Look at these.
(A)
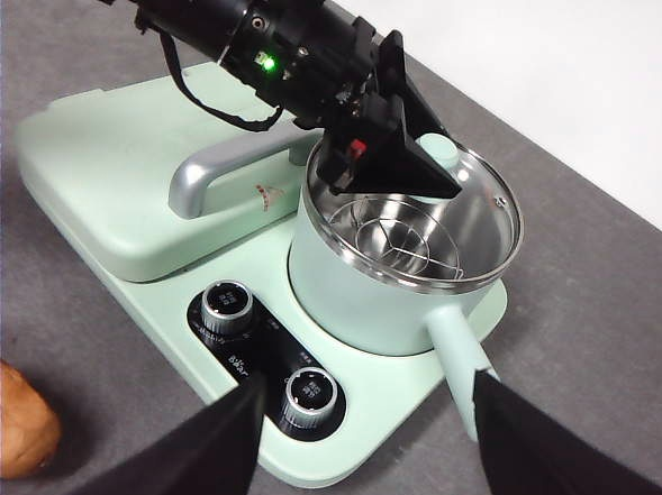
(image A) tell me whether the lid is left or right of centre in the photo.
right
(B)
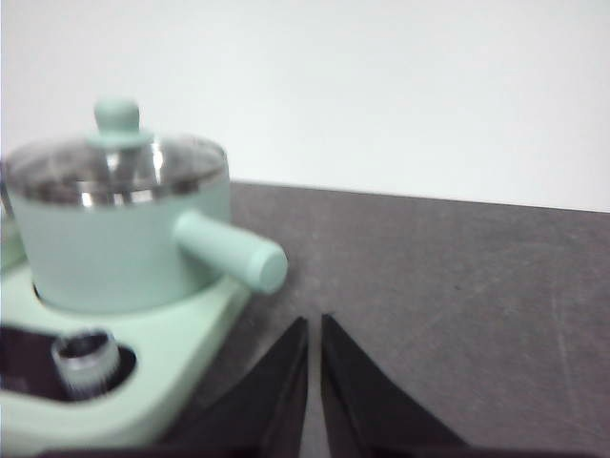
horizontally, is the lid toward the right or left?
left
